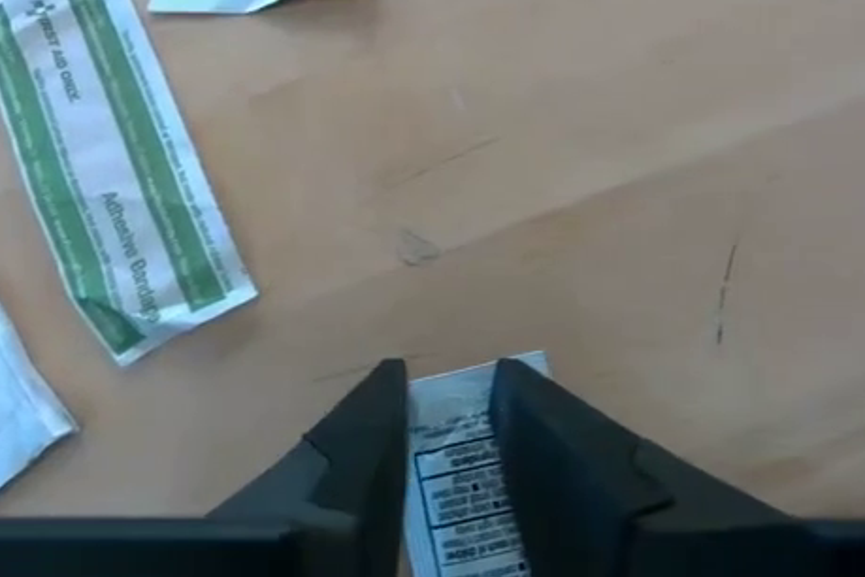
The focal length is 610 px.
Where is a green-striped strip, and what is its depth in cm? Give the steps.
Position in the image: (106, 151)
Endpoints: (28, 192), (185, 124)
Span in the image = √((185 - 28)² + (192 - 124)²) = 171 px
True span ≈ 3.5 cm
Distance = focal length · true span / span in the image = 610 · 3.5 / 171 = 12.5 cm
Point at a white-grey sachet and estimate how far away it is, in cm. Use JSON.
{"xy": [460, 491], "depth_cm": 10.7}
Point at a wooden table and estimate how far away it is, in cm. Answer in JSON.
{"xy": [607, 151], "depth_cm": 11.0}
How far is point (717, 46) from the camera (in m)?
0.110
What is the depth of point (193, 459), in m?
0.113
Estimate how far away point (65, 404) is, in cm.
11.6
